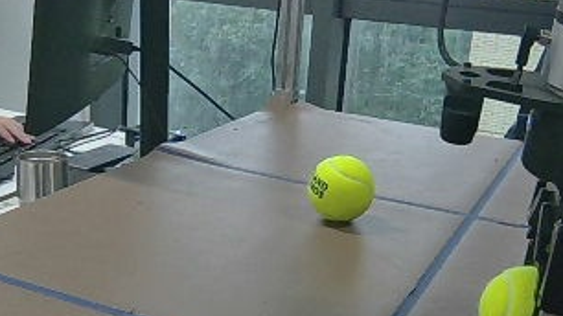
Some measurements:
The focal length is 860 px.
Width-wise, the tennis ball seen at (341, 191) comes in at 2.6 in.
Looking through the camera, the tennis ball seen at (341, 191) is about 33.5 in away.
